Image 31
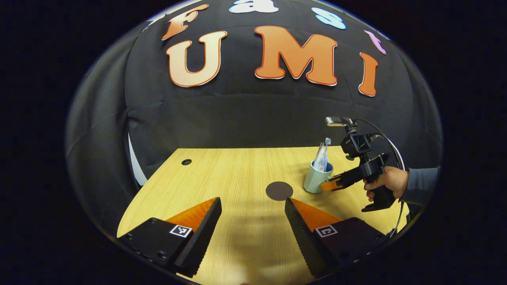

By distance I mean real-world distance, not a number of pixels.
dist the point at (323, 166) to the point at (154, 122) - 33.0 in
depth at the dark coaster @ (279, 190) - 16.5 in
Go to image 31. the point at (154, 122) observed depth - 21.7 in
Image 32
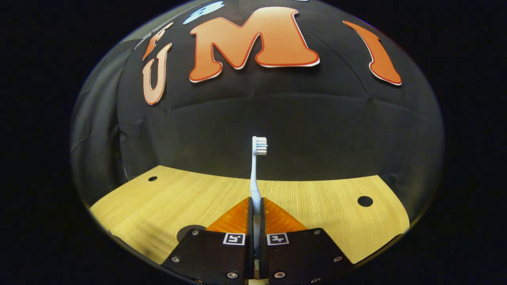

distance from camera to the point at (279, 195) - 12.3 in
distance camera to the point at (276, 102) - 11.6 in
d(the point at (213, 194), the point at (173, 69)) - 20.8 in
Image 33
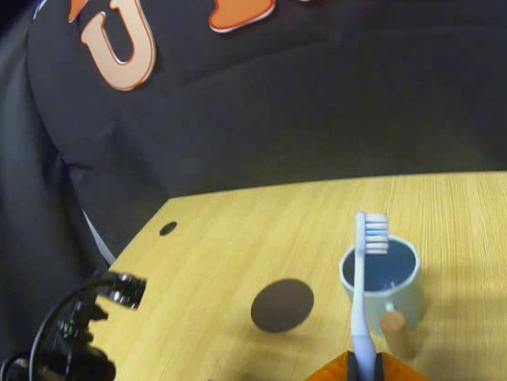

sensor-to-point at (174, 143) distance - 28.1 in
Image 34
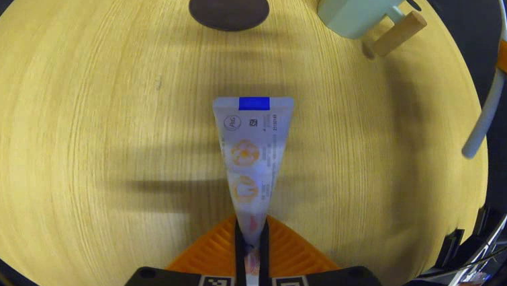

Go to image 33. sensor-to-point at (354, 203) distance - 19.8 in
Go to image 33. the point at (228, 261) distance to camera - 20.8 in
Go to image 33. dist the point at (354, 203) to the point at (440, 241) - 7.4 in
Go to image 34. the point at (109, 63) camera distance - 6.7 in
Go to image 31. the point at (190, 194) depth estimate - 15.9 in
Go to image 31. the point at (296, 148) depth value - 25.7 in
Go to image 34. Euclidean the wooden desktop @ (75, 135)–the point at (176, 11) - 7.3 in
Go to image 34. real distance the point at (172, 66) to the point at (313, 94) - 5.6 in
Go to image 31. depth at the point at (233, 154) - 24.8 in
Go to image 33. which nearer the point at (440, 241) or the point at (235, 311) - the point at (440, 241)
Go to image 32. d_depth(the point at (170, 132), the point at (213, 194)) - 3.4 in
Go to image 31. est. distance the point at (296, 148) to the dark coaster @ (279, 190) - 12.6 in
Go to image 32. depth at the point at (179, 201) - 12.1 in
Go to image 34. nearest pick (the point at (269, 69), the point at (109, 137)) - the point at (109, 137)
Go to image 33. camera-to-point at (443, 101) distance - 14.7 in
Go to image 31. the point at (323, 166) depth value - 13.6 in
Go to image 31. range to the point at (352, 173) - 8.8 in
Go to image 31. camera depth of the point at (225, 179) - 18.8 in
